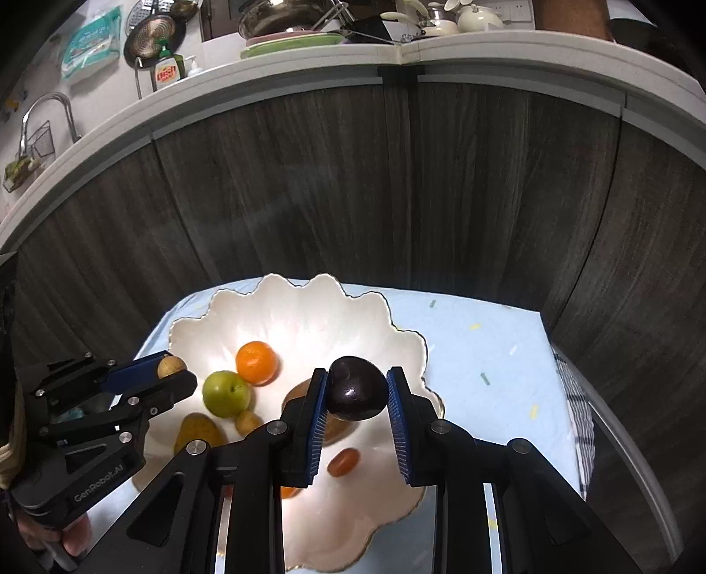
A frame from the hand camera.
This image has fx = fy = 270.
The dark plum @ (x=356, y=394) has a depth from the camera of 10.2 centimeters.
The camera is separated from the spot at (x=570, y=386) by 22.1 centimeters.
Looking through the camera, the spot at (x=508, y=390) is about 23.0 centimeters away.
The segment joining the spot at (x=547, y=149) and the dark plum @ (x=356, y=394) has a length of 31.9 centimeters.
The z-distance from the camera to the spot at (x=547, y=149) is 21.3 centimeters.
